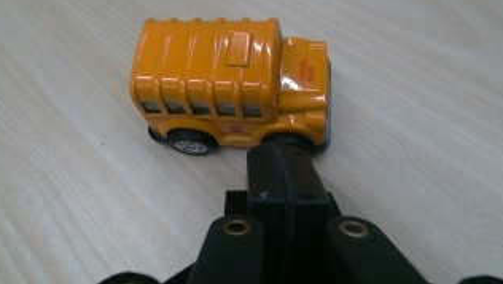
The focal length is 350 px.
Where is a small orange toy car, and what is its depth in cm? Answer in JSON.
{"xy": [230, 82], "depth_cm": 10.1}
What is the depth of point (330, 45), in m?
0.14
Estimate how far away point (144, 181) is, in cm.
12.9
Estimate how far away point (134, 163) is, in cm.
13.2
